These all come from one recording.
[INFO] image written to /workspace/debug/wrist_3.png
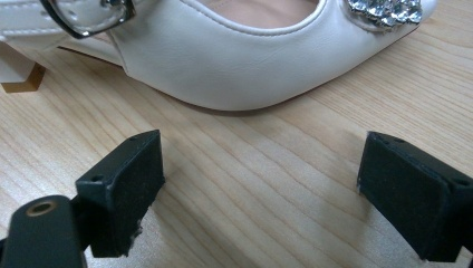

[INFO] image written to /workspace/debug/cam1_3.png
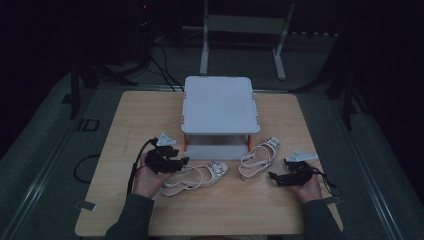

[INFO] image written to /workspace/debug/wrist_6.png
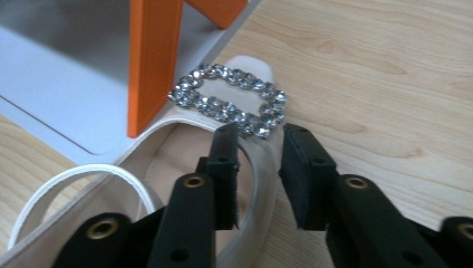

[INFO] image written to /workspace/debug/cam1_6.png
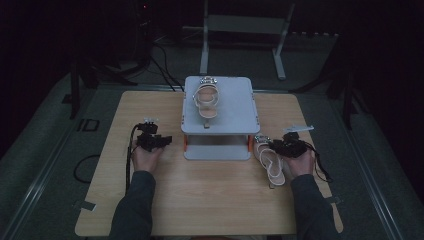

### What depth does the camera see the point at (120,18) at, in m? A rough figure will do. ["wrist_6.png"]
about 0.21 meters

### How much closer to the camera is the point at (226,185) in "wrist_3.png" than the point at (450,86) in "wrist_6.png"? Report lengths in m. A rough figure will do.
0.06 meters

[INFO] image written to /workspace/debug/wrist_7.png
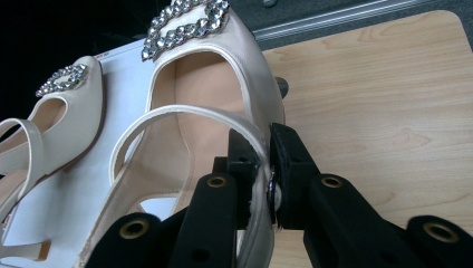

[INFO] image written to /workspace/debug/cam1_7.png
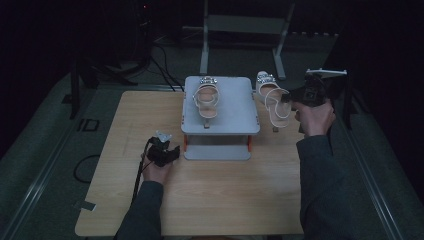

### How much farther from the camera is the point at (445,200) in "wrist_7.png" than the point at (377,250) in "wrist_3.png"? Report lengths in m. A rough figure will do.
0.16 meters

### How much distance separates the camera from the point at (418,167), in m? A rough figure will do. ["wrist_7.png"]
about 0.27 meters

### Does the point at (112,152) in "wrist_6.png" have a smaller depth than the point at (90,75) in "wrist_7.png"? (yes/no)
yes

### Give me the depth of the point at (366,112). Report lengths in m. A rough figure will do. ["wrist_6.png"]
about 0.16 meters

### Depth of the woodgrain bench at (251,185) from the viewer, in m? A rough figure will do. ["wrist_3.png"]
about 0.10 meters

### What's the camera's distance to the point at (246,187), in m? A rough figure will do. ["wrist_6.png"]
about 0.12 meters

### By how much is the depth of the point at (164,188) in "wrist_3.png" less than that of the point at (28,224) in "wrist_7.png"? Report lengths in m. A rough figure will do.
0.15 meters

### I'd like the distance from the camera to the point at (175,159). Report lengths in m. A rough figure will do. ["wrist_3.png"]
about 0.11 meters

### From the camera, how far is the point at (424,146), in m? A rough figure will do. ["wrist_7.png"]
about 0.28 meters

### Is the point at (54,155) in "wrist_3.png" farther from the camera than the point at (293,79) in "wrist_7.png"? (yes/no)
no

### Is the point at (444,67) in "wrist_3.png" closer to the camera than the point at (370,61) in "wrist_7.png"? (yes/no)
yes

